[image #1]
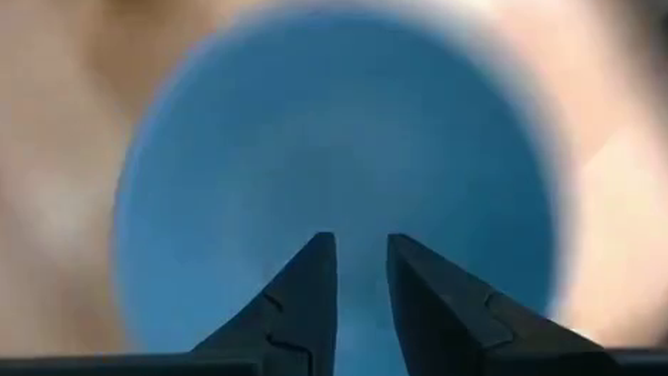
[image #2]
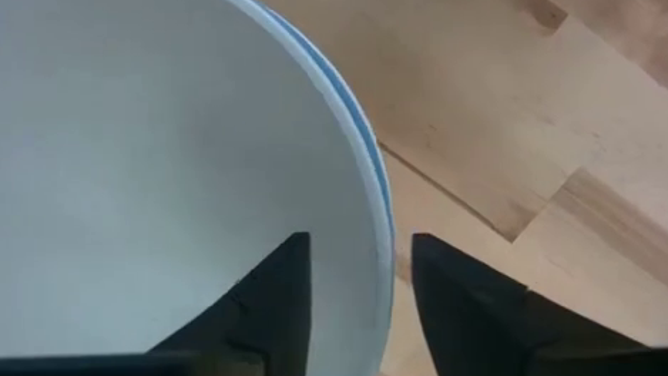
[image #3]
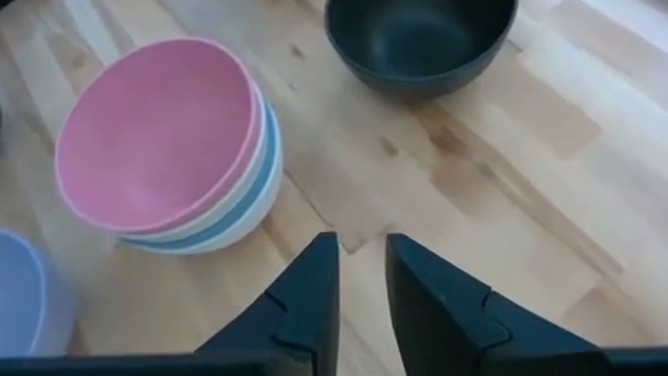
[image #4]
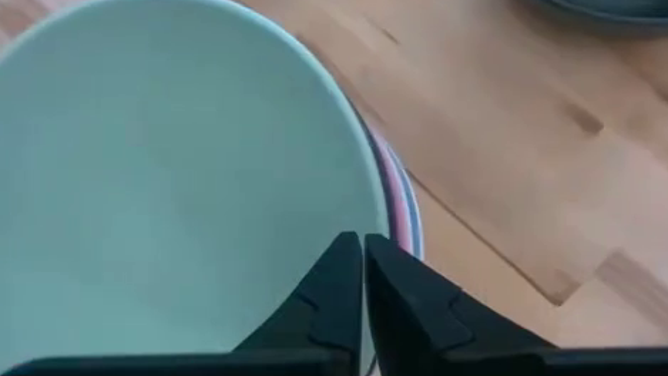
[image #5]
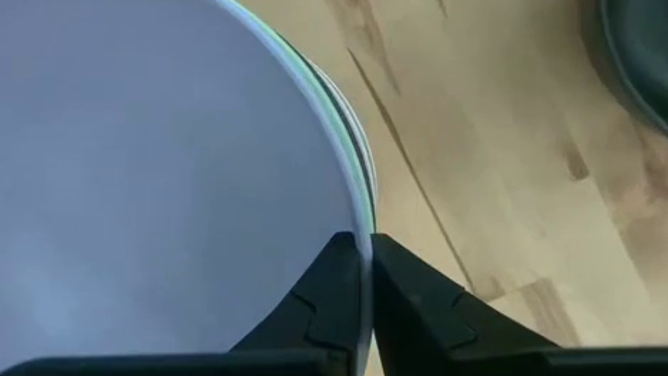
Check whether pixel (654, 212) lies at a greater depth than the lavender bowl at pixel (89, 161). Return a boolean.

true

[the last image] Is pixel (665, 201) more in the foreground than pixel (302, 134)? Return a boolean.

false

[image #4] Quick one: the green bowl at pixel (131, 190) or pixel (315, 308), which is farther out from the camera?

green bowl at pixel (131, 190)

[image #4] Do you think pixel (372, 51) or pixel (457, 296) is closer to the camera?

pixel (457, 296)

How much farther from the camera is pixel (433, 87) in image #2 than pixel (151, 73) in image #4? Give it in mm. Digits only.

46

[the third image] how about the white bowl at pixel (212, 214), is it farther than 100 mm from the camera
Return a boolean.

true

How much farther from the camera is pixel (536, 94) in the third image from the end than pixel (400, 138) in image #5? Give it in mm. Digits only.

124

